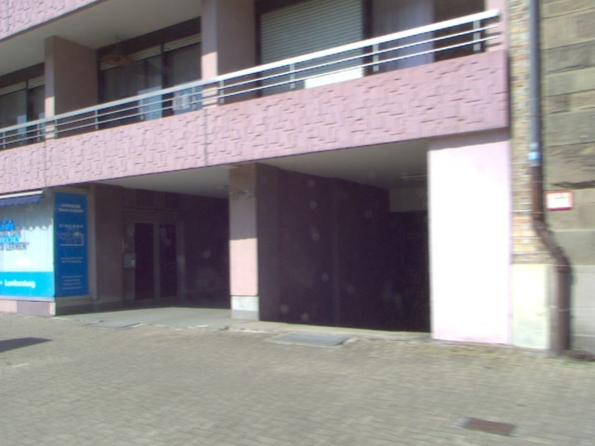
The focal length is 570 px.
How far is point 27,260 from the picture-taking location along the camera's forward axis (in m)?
12.4

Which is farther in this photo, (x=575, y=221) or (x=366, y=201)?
(x=366, y=201)

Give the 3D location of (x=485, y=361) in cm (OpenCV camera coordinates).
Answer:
(208, 148, 644)

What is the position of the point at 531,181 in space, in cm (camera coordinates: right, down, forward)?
(276, -46, 702)

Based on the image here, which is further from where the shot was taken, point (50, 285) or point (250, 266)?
point (50, 285)

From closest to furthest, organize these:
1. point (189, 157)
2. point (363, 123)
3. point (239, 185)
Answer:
point (363, 123), point (189, 157), point (239, 185)

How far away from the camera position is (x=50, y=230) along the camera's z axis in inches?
472

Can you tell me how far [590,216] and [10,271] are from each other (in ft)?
37.4

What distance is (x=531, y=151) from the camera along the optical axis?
7.03 meters

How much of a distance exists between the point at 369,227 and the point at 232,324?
564cm

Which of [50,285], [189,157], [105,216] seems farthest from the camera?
[105,216]

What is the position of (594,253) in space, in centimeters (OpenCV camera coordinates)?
(328, 33, 656)

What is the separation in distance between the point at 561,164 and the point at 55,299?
961 cm

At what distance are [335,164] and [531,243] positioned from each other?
14.6 ft

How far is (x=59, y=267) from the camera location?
38.6ft

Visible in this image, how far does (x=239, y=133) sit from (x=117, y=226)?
5173 mm

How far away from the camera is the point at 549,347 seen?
682cm

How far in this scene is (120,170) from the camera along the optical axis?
10.5 metres

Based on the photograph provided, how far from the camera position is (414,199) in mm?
14871

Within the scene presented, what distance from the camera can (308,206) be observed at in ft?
39.1

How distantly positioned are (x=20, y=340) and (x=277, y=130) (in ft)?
16.8

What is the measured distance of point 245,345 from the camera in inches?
305

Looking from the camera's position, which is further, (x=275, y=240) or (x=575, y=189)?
(x=275, y=240)
